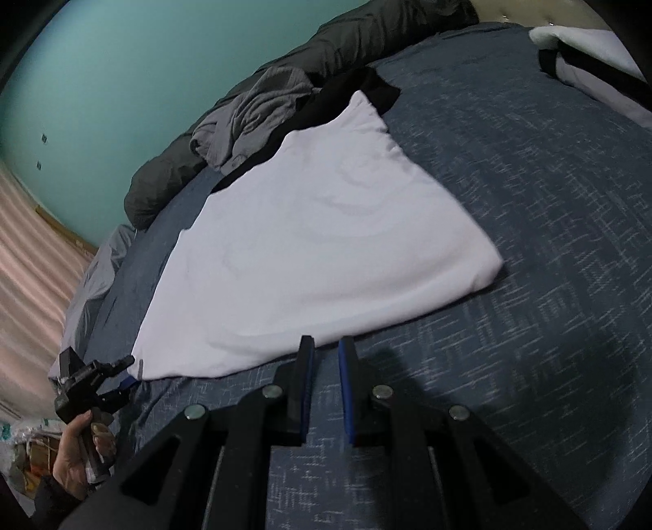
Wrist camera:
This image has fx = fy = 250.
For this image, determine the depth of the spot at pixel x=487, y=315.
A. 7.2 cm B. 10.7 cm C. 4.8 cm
B
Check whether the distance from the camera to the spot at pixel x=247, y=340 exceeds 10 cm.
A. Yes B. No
A
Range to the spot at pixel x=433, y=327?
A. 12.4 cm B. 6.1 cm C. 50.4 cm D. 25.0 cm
A
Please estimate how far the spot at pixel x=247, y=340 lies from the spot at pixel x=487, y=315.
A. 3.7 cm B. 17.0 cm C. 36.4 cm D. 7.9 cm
B
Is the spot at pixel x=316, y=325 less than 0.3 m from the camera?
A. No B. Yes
B
